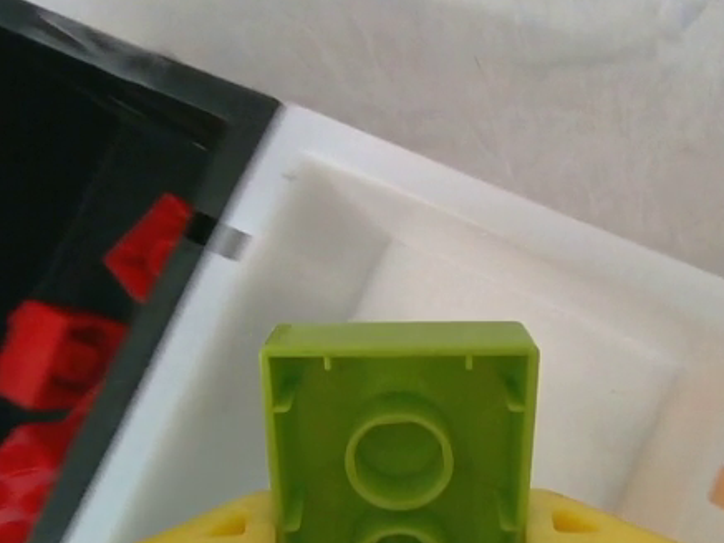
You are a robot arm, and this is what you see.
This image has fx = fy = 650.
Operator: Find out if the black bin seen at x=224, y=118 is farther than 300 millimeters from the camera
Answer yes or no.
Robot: No
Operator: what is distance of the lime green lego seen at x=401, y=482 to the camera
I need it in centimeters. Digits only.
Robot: 8.0
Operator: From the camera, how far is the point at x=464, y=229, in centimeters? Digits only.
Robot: 13.9
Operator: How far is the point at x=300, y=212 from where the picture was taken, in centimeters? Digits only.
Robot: 15.4
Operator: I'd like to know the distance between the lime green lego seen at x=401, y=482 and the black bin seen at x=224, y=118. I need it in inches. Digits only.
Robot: 4.1
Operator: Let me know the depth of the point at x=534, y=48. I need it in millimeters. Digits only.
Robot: 218
